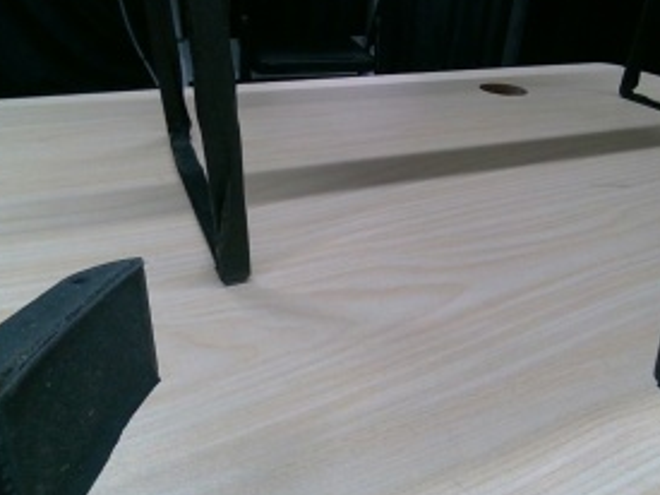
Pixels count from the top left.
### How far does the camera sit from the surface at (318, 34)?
I'd say 1883 mm.

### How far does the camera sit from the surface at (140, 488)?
I'd say 143 mm.

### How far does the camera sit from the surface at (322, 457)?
I'd say 152 mm.

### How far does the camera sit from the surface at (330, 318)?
I'd say 207 mm.

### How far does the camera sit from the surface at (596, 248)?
I'd say 258 mm.

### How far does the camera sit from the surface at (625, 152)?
I'd say 383 mm.

